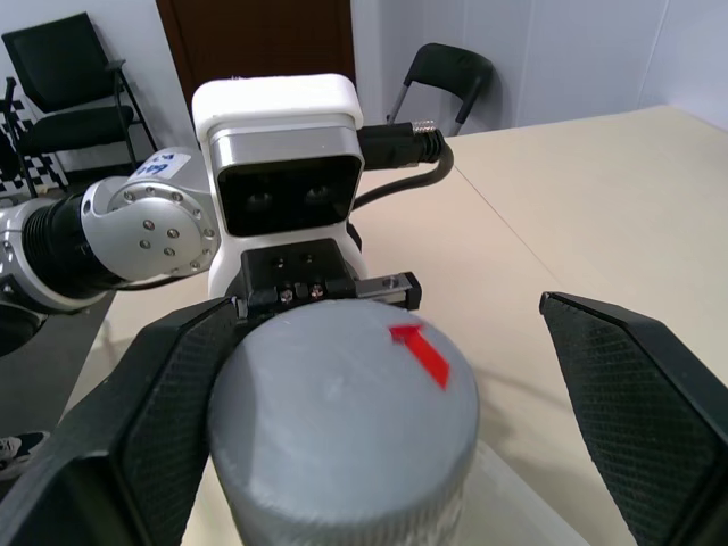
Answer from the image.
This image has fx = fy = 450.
Find the depth of the lid @ 342,422. Round it. Reply in plain English.
It's roughly 7 centimeters from the lens.
What depth would a depth sensor at the camera report for pixel 680,404? Round it. Reply in plain English.
Maybe 6 centimeters.
Please identify which of pixel 140,255 and pixel 256,139 is nearest the camera. Reply in plain English.
The closer one is pixel 256,139.
